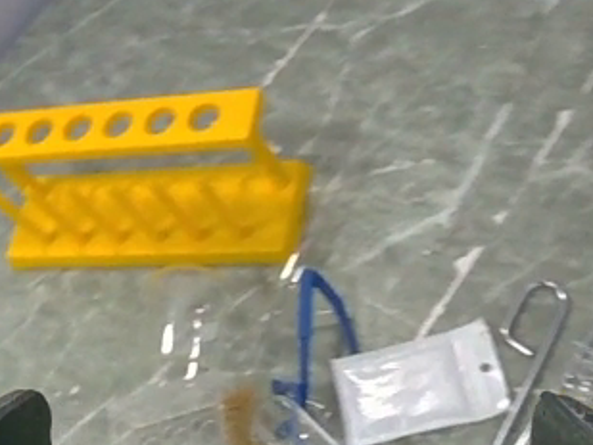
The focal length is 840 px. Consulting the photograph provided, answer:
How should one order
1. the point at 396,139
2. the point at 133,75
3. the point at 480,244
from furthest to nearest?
the point at 133,75 → the point at 396,139 → the point at 480,244

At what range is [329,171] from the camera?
59.5cm

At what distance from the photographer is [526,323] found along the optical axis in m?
0.49

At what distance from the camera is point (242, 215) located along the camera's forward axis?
22.97 inches

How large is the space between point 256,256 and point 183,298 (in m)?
0.06

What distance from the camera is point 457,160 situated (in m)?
0.56

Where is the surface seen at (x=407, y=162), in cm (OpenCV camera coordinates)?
(7.7, -4.0, 57.6)

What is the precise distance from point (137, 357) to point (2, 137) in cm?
18.5

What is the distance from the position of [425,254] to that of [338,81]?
16.9 centimetres

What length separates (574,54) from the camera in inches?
22.66

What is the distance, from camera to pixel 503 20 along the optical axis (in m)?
0.61

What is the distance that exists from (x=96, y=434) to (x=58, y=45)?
385 millimetres

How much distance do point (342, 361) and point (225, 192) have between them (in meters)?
0.16

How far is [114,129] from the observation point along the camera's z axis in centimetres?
56.9

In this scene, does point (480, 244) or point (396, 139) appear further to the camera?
point (396, 139)

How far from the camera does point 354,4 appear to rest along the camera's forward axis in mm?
672

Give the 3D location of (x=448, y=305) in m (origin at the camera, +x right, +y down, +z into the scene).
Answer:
(0.094, 0.052, 0.509)

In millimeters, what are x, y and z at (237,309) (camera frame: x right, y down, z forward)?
(-40, 60, 560)

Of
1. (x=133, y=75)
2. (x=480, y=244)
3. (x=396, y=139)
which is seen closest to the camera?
(x=480, y=244)

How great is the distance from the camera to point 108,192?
619 mm

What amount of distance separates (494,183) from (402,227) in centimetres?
6.6

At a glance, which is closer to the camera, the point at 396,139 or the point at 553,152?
the point at 553,152

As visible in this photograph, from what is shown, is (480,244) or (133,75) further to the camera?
(133,75)
